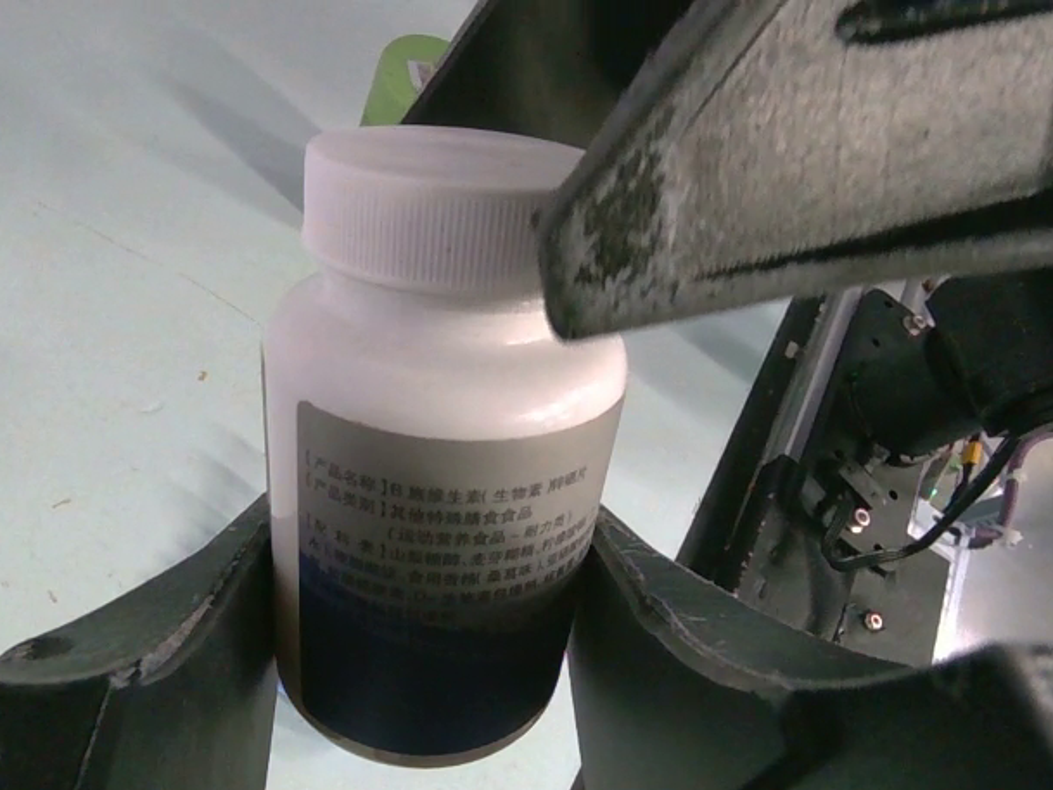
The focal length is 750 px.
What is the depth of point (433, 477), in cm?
8.7
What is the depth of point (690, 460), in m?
0.408
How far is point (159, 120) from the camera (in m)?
0.389
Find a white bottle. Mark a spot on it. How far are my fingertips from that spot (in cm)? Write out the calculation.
Where the fingertips would meet: pixel (434, 511), depth ≈ 14.9 cm
White bottle: pixel (445, 415), depth ≈ 8.4 cm
Ahead = object depth − fingertip depth = 8.4 − 14.9 = -6.5 cm
Right of the fingertips ≈ 0.2 cm
Down from the fingertips ≈ -1.9 cm
Straight-line distance = √(ahead² + right² + down²) = √((-6.5)² + 0.2² + (-1.9)²) = 6.8 cm
